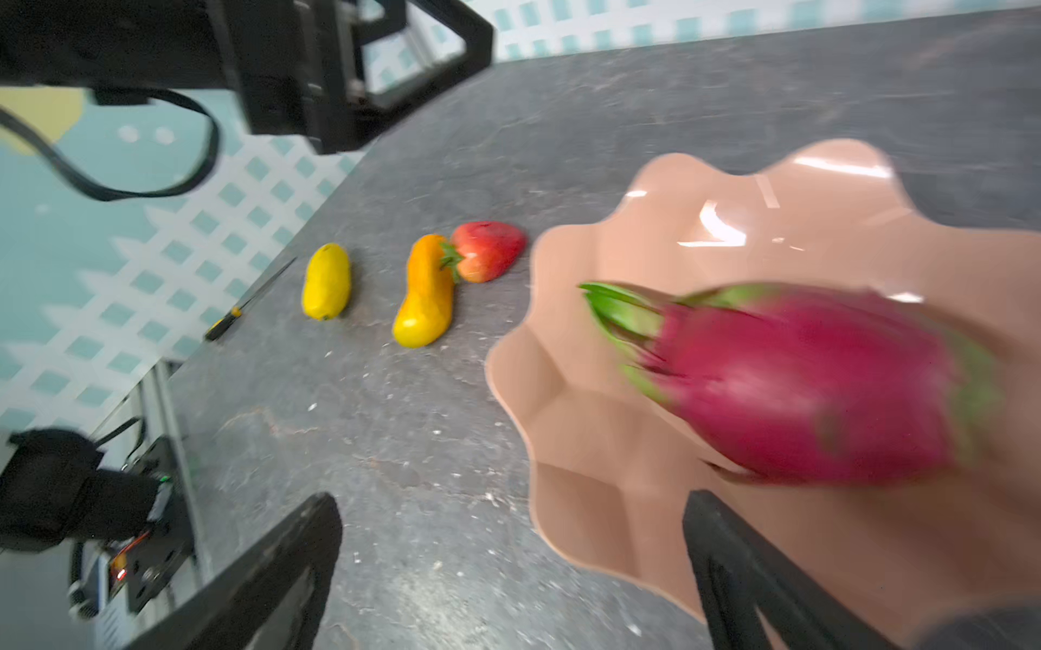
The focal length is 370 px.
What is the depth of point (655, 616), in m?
0.192
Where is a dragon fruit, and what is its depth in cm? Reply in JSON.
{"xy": [822, 384], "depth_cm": 13.9}
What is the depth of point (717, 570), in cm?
8.3
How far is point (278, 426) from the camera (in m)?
0.399
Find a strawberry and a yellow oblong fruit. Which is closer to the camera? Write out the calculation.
Strawberry: at (486, 247), depth ≈ 34.1 cm
Yellow oblong fruit: at (327, 280), depth ≈ 43.1 cm
Comparison: 34.1 < 43.1
Answer: strawberry
